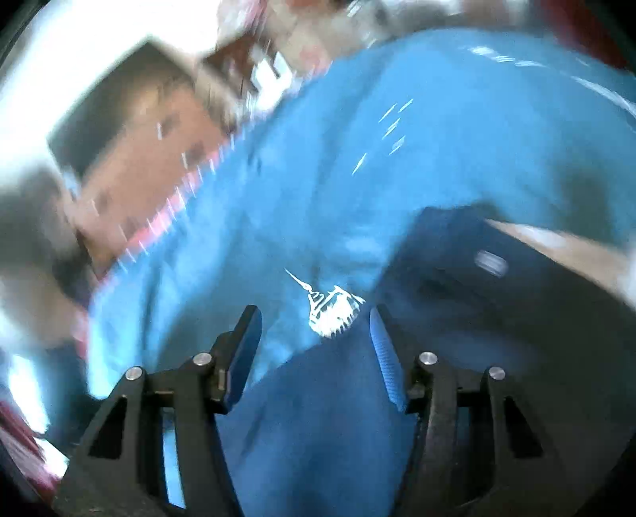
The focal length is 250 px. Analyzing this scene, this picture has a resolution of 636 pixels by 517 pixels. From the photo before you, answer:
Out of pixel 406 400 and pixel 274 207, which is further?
pixel 274 207

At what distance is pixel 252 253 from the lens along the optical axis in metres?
0.246

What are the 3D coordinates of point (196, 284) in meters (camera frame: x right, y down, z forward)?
(-0.140, 0.039, 0.265)

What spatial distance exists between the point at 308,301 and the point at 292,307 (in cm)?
1.4

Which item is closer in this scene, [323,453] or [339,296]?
[323,453]

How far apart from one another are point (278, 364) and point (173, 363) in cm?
13.8

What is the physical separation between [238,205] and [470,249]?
0.888 feet

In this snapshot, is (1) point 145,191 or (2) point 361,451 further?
(1) point 145,191

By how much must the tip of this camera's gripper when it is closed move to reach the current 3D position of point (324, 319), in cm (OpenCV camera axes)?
(0.7, 1.5, 5.0)

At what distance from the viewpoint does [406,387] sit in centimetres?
6.4

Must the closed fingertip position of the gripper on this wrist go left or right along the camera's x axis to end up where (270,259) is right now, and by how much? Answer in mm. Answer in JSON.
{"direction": "left", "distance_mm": 43}

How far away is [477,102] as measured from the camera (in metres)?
0.227

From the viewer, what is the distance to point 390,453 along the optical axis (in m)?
0.102

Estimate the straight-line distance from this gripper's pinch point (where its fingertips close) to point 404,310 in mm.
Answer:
65

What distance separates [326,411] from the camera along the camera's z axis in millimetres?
135

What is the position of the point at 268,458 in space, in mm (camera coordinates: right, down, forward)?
(-33, 150, 126)

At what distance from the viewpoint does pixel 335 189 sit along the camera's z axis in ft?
0.825

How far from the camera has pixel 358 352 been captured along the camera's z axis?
0.502 feet

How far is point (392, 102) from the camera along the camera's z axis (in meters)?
0.301

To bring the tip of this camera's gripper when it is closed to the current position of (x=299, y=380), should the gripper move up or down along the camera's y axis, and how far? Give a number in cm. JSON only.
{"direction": "down", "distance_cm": 5.5}

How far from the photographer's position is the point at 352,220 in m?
0.223

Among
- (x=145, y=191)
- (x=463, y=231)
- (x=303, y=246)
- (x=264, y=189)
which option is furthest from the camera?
(x=145, y=191)

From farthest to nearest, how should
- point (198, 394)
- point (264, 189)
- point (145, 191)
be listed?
1. point (145, 191)
2. point (264, 189)
3. point (198, 394)

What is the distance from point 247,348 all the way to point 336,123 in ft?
1.067

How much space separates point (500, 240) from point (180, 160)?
1.032 meters

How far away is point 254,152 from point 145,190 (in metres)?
0.731

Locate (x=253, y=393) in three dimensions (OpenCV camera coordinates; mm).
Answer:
(-46, 110, 161)
